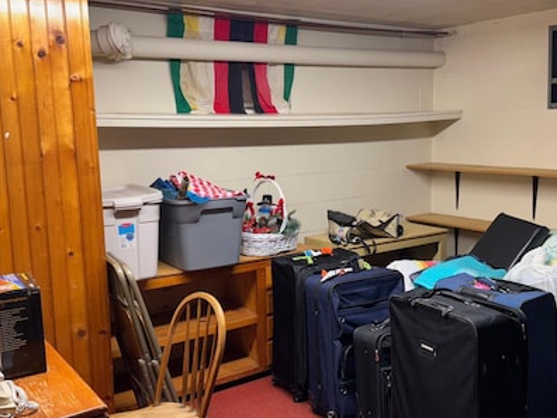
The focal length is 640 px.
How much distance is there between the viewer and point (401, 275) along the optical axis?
3472 millimetres

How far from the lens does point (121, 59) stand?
3.51 m

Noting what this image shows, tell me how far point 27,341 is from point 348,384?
1594mm

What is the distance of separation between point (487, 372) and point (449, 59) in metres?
3.02

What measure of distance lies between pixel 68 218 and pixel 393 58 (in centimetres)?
266

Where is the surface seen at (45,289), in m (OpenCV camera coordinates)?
(-1.00, 0.35, 2.81)

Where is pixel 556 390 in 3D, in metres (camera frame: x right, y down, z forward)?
(1.19, 0.78, 2.67)

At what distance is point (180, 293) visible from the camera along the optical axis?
157 inches

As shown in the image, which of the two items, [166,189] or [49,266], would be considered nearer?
[49,266]

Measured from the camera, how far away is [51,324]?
283 cm

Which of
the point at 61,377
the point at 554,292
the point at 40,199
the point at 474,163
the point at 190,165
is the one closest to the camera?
the point at 61,377

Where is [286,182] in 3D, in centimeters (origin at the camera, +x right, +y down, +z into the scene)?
(5, -18, 434)

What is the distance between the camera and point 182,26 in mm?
3782

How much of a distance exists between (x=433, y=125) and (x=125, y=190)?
2629 millimetres

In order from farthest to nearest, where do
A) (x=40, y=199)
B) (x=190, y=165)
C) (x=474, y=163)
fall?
(x=474, y=163) → (x=190, y=165) → (x=40, y=199)

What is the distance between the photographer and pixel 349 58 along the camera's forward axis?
4324 millimetres

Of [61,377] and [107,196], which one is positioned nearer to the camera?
[61,377]

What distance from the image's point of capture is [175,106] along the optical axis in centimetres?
384

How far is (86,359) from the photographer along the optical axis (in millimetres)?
2952

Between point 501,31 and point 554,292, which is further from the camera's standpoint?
point 501,31

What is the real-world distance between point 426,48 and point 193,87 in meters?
1.98

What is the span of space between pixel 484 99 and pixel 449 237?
1.05 metres

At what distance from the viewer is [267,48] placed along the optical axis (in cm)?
398
